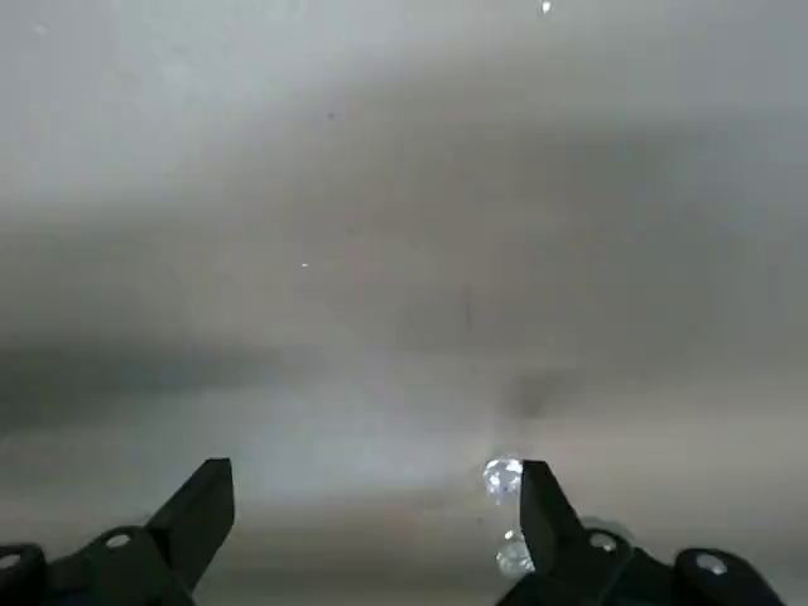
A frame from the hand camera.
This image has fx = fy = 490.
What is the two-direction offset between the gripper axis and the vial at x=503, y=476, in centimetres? right 7.5 / down 9.4
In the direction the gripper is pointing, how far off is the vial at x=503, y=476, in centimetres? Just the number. 18.7
